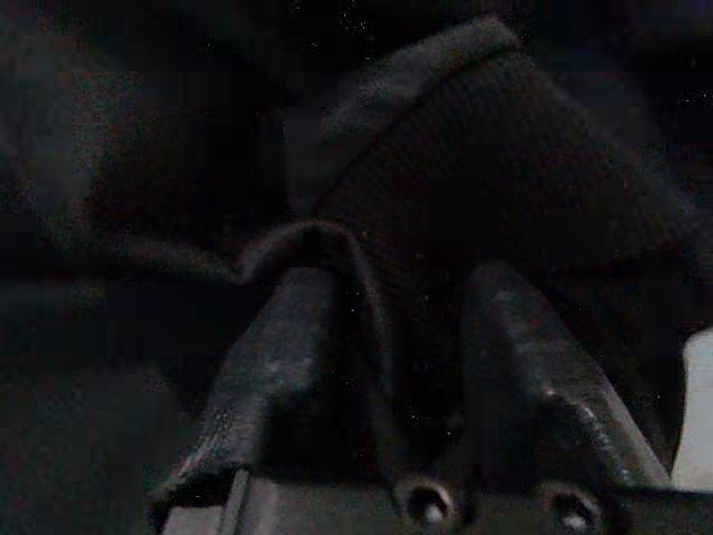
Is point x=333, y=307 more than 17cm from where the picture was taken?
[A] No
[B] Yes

A

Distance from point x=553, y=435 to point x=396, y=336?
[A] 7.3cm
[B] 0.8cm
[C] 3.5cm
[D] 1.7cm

C

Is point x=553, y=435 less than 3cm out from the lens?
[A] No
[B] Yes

A

